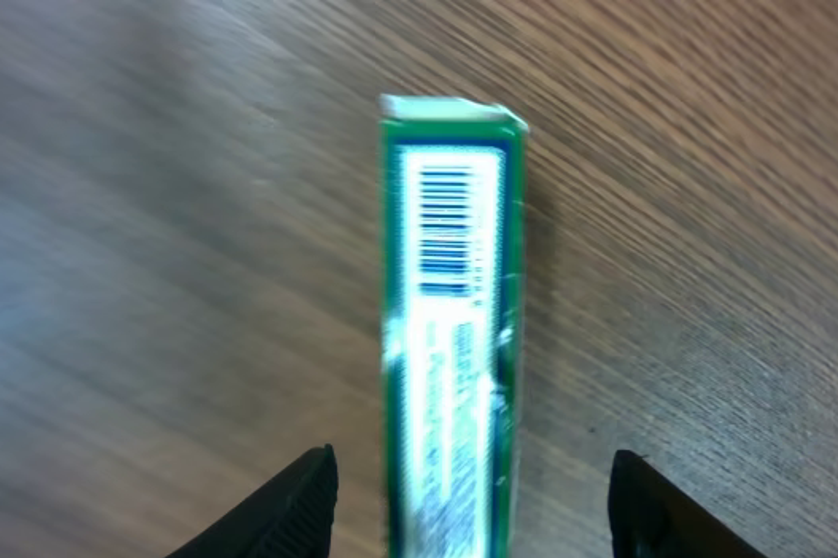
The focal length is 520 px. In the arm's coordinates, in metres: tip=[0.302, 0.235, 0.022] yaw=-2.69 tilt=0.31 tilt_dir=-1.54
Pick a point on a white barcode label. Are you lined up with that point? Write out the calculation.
White barcode label: at (453, 175)
Spot straight below the gripper: (471, 473)
Gap right in the image ≈ -0.004 m
Gap up in the image ≈ 0.054 m
Image right, in the arm's axes = (cos(yaw), sin(yaw)) = (cos(-2.69), sin(-2.69)) = (-0.900, -0.436)
Image up, in the arm's axes = (-sin(yaw), cos(yaw)) = (0.436, -0.900)
Move = gap right · image right + gap up · image up = -0.004 · (-0.900, -0.436) + 0.054 · (0.436, -0.900) = (0.027, -0.047) m
Goal = tip + move = (0.302, 0.235) + (0.027, -0.047) = (0.329, 0.188) m
Distance to move = √(0.027² + (-0.047)²) = 0.054 m
Lined up (within 0.02 m)? 0.054 ≥ 0.02, so no
